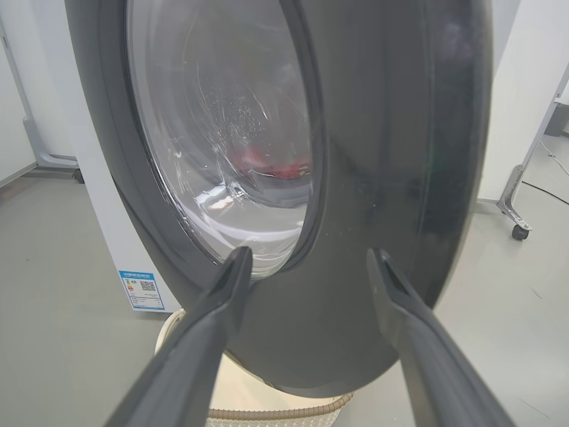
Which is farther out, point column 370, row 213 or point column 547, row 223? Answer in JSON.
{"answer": "point column 547, row 223"}
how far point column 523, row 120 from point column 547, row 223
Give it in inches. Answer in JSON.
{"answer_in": 18.3}
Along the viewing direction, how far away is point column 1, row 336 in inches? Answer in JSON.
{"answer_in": 23.3}
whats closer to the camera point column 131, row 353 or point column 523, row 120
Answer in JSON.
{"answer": "point column 131, row 353"}
